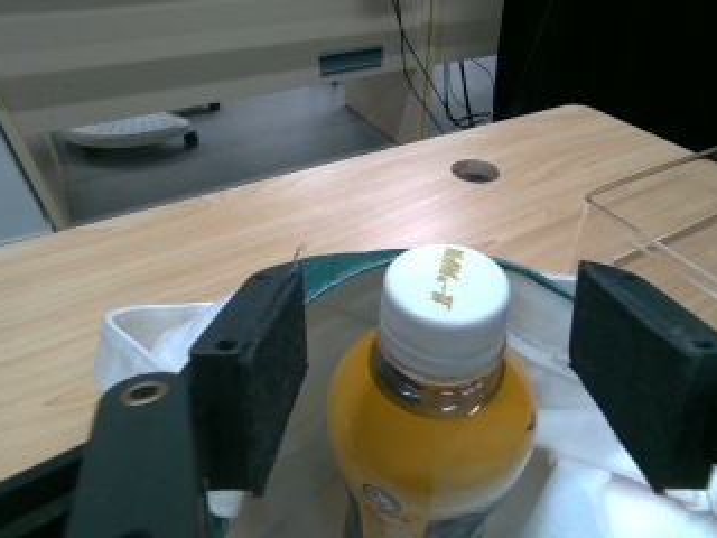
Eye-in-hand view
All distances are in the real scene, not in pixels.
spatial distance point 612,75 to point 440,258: 158cm.
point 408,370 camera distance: 11cm.
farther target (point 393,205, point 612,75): Point 612,75.
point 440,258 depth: 10cm.
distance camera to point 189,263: 38cm.
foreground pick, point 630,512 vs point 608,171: Point 630,512.
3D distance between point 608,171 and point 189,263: 42cm.
